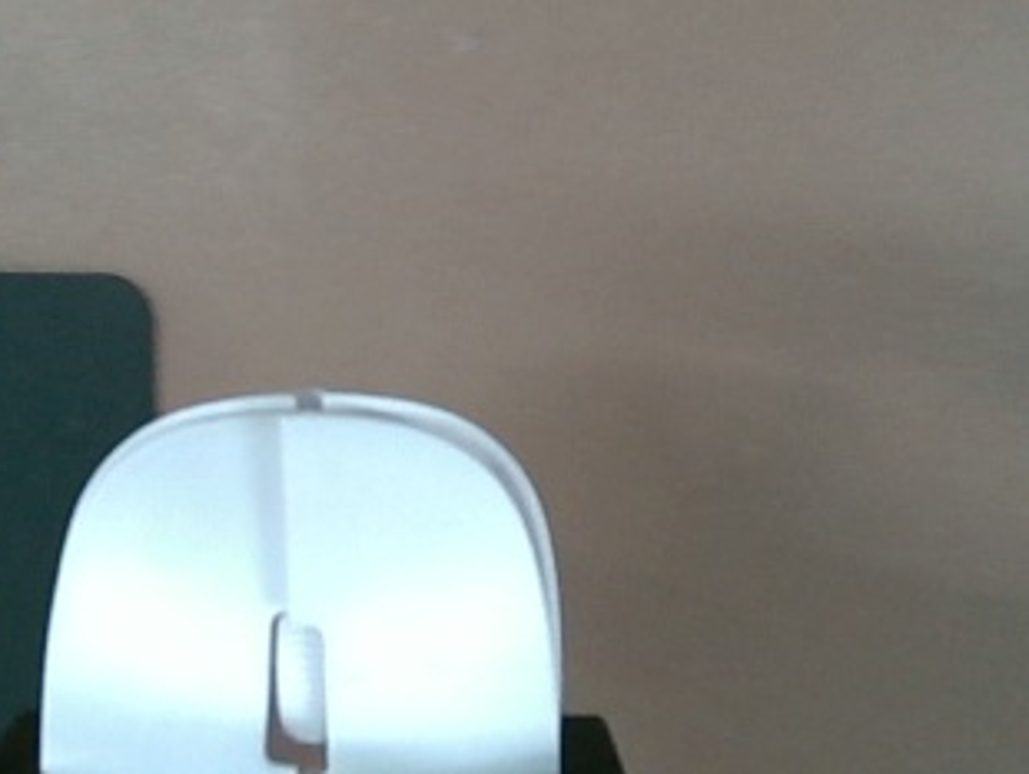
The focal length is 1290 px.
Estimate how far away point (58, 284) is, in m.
0.275
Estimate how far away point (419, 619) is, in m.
0.133
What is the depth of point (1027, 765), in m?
0.267
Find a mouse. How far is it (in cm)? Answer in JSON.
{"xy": [300, 699], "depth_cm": 13.4}
